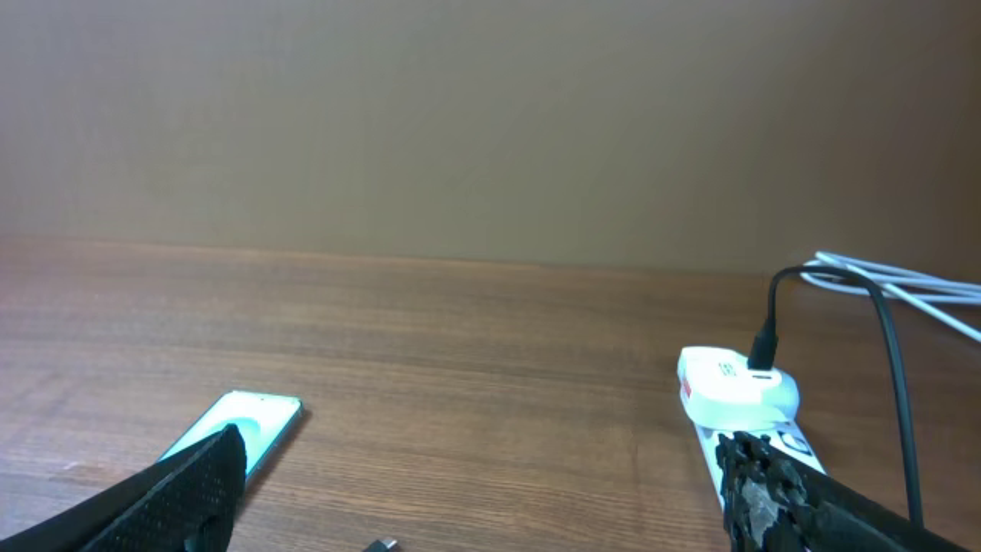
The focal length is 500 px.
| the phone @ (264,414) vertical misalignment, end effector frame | down: 17.5 centimetres |
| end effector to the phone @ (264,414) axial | 21.7 centimetres |
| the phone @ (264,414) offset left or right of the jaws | left: 16.5 centimetres |
